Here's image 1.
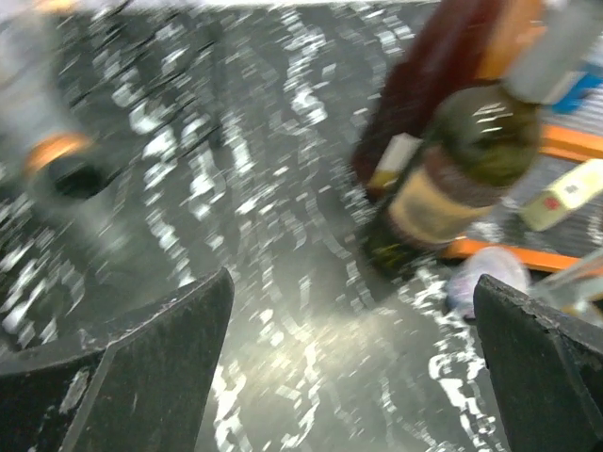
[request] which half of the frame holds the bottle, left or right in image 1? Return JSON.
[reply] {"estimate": "right"}
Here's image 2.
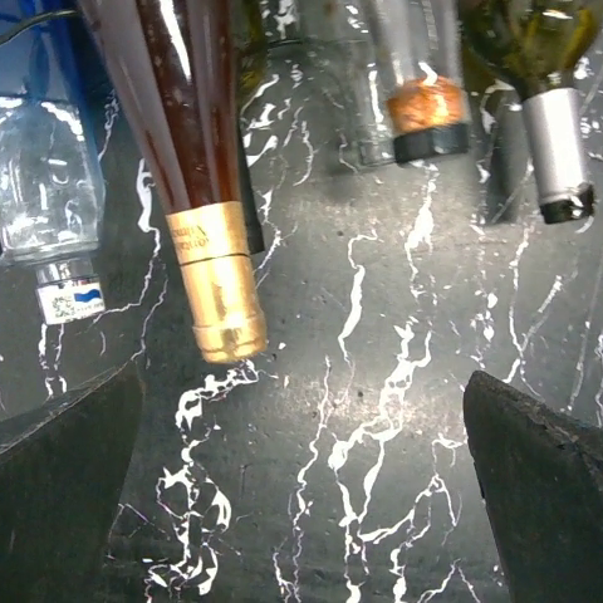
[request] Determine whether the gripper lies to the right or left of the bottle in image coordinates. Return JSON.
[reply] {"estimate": "right"}
